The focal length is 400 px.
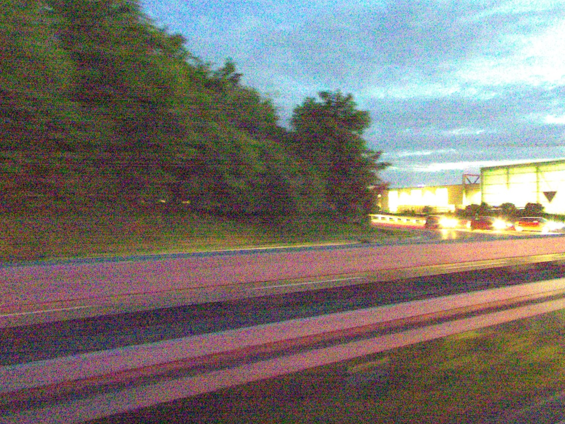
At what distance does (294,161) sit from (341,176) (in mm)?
4713

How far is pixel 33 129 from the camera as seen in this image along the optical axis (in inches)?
645

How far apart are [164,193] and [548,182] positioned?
82.1 m

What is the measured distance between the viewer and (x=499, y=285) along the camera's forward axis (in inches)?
161

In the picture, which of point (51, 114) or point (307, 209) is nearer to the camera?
point (51, 114)

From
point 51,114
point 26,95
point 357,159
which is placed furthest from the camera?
point 357,159

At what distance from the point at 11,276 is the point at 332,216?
2353 centimetres

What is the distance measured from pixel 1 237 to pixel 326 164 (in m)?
22.6

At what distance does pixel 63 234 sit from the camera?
1641 centimetres

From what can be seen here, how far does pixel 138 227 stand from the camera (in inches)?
731

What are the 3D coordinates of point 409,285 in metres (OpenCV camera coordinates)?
(2.61, 1.45, 8.18)

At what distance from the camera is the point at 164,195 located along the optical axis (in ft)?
63.8

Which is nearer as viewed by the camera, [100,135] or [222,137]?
[100,135]

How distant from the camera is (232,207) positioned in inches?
854

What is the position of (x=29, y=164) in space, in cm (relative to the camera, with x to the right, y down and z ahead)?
(-1053, -191, 1638)

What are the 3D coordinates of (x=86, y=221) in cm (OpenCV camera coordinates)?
(-870, 43, 1754)

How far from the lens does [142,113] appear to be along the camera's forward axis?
66.6 feet

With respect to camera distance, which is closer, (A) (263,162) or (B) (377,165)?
(A) (263,162)

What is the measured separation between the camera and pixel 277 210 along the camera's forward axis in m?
23.2

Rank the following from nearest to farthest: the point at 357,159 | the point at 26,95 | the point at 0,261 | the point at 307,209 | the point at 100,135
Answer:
the point at 0,261
the point at 26,95
the point at 100,135
the point at 307,209
the point at 357,159

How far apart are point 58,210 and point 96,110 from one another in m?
4.89

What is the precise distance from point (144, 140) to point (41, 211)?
5.32 meters

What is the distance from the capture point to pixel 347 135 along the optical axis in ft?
93.1
